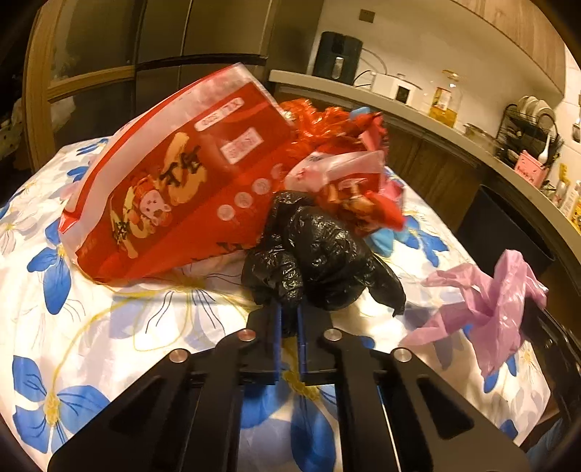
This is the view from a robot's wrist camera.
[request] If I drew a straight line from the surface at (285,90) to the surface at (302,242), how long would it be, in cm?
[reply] around 85.0 centimeters
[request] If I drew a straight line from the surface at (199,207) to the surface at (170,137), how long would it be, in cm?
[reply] around 3.8 centimeters
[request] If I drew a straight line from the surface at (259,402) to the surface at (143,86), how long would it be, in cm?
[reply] around 122.8 centimeters
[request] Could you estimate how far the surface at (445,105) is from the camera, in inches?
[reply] around 30.6 inches
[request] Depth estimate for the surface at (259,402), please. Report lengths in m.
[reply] around 0.086 meters
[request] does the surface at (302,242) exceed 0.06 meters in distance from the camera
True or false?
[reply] true
